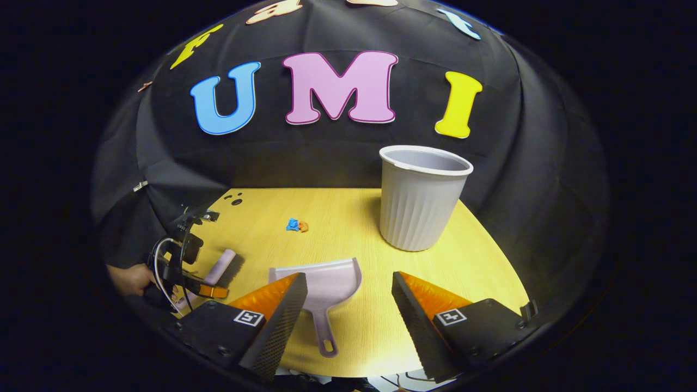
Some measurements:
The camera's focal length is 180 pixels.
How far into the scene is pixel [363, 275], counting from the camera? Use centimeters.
The depth is 36.1 centimeters.
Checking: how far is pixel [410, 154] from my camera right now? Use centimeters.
It's roughly 45.9 centimeters from the lens.
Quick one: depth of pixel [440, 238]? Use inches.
18.1 inches, roughly.
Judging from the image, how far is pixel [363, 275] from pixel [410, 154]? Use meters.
Straight line: 0.381 meters.
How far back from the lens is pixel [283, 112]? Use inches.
Close to 19.6 inches.
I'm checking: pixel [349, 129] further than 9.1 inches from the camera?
yes
